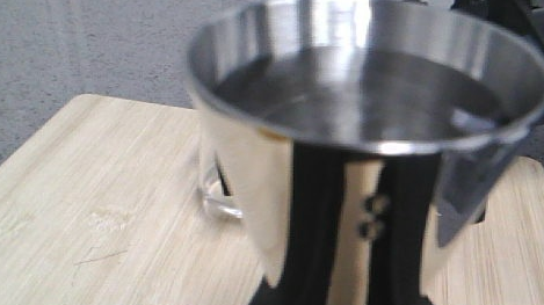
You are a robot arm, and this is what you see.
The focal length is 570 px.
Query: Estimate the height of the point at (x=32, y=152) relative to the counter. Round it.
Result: Its height is 2 centimetres.
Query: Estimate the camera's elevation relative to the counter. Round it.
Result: The camera is at 20 centimetres.
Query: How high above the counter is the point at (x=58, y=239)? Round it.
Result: It's 2 centimetres up.
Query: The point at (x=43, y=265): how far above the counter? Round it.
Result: It's 2 centimetres up.
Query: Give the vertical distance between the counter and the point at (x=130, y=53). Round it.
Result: It's 0 centimetres up.
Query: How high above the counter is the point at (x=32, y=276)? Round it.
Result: It's 2 centimetres up.
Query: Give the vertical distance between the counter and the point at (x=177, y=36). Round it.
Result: It's 0 centimetres up.
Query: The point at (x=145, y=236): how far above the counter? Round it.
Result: Its height is 2 centimetres.
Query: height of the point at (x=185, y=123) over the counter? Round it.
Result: Its height is 2 centimetres.
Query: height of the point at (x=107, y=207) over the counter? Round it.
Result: It's 2 centimetres up.
